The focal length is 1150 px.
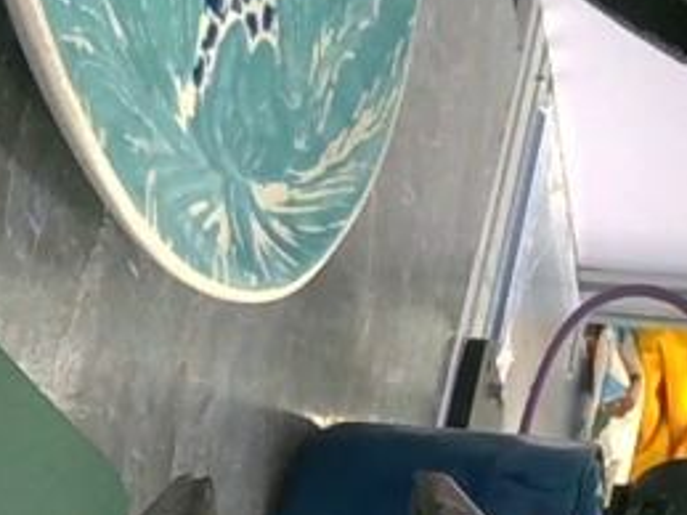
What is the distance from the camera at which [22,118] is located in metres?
0.205

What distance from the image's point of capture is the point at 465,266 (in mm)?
536

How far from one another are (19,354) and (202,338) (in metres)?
0.076

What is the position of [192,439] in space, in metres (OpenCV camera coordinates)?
(-0.037, 0.044, 0.276)

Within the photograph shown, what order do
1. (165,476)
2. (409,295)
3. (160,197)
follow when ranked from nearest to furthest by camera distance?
1. (160,197)
2. (165,476)
3. (409,295)

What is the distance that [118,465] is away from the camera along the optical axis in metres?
0.243

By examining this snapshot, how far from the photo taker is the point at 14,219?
0.669ft

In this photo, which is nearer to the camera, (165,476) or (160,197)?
(160,197)

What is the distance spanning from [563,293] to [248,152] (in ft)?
1.827

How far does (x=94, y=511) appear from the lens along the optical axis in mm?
232

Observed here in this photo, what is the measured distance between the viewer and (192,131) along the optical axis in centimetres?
23.7

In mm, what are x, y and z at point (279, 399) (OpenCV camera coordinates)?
(-19, 41, 329)

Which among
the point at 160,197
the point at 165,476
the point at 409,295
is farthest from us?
the point at 409,295

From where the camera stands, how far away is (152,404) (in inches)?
10.11

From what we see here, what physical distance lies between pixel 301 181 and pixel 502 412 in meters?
0.341

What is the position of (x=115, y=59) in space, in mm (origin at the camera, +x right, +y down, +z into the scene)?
(-41, -35, 207)

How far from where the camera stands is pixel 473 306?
1.829 feet

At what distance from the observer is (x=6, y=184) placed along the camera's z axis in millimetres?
201

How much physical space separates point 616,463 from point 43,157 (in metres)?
0.757

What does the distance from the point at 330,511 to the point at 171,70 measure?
5.77 inches

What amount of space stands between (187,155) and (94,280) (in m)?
0.031
